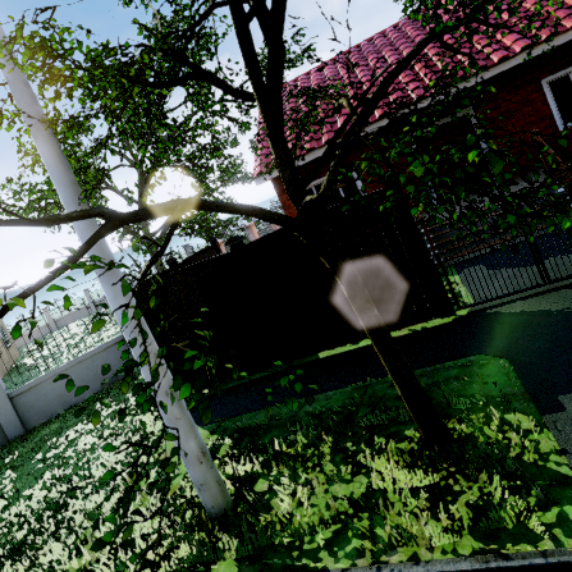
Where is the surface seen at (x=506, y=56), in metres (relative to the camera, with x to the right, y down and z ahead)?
(5.39, -5.69, 9.86)

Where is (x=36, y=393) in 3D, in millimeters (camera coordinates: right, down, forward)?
(-6941, 2899, 11307)

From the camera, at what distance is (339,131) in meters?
3.29

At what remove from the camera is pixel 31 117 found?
143 inches

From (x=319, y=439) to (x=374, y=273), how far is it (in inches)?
114

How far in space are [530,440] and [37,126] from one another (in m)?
5.81

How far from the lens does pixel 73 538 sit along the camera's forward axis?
230 inches

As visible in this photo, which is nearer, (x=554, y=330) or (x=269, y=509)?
(x=269, y=509)

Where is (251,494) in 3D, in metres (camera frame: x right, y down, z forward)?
(-0.44, 2.43, 5.21)

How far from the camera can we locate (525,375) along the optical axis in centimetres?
511

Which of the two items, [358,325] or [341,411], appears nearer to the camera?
[341,411]

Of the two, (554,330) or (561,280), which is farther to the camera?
(561,280)

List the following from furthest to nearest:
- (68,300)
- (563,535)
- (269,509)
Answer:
(269,509) > (563,535) > (68,300)

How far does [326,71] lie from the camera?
47.9 ft

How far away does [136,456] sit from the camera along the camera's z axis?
7.29 m

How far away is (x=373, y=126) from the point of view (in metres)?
10.9

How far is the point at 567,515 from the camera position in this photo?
3.58 metres

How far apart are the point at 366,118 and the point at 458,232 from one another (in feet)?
5.39

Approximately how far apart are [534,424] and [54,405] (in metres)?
11.6

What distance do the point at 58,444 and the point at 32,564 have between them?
13.8 ft

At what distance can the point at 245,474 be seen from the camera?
18.4 ft

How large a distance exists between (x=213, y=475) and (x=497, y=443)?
2.95m

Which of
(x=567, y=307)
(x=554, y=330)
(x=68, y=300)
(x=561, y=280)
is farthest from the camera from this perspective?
(x=561, y=280)
